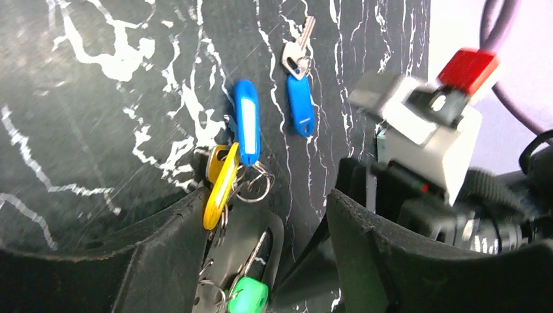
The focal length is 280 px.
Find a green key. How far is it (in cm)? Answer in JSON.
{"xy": [248, 301], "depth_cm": 17.7}
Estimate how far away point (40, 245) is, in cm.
9.8
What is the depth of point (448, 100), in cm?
13.2
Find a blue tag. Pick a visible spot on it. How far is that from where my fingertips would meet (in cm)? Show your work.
Where the fingertips would meet: at (266, 192), depth ≈ 14.9 cm
Blue tag: at (246, 102), depth ≈ 14.9 cm
Forward = object depth - fingertip depth = 14.9 - 14.9 = 0.0 cm
Right of the fingertips ≈ -1.1 cm
Down from the fingertips ≈ -4.8 cm
Total distance = √(forward² + right² + down²) = √(0.0² + (-1.1)² + (-4.8)²) = 4.9 cm
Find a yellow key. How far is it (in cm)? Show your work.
Pixel: (218, 199)
Edges: (206, 228), (237, 151)
Apparent size = √((237 - 206)² + (228 - 151)²) = 83 px
Physical size ≈ 4.1 cm
Depth = focal length · physical size / apparent size = 280 · 4.1 / 83 = 13.8 cm
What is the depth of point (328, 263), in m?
0.202
